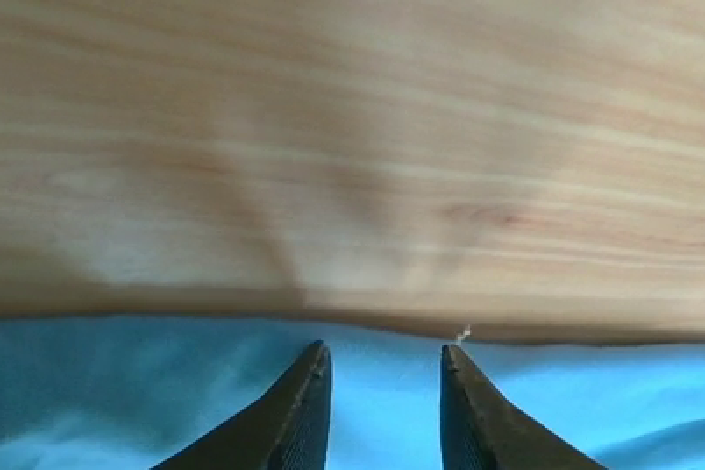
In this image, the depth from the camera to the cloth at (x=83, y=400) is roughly 12.6 centimetres.
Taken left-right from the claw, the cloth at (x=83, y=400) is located 5.6 centimetres left.
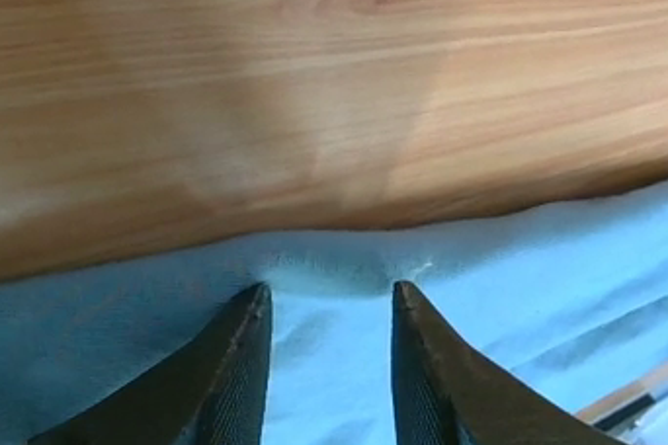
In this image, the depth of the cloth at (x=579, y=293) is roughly 24.2 centimetres.
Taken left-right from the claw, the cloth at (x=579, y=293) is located 7.9 centimetres right.
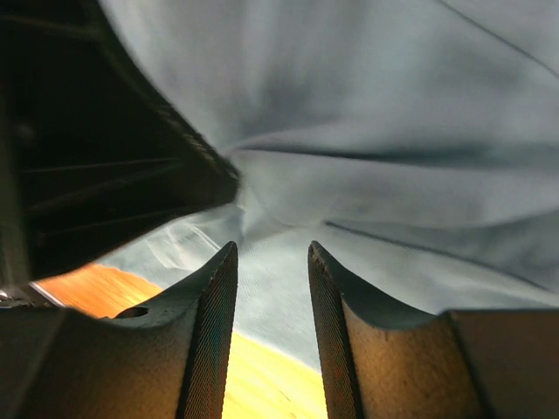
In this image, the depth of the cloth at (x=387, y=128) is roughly 12.8 centimetres.
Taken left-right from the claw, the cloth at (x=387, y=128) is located 4.3 centimetres right.
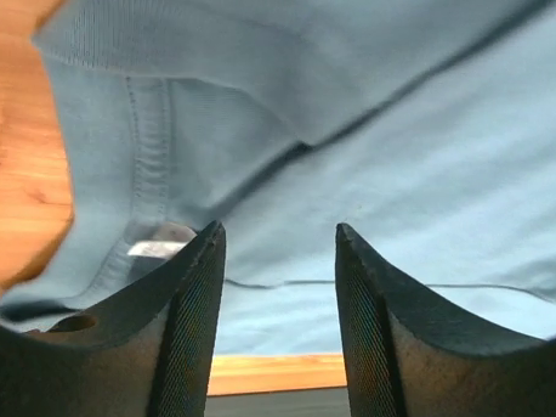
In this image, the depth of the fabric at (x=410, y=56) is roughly 12.5 centimetres.
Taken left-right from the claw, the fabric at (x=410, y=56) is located 3.5 centimetres right.
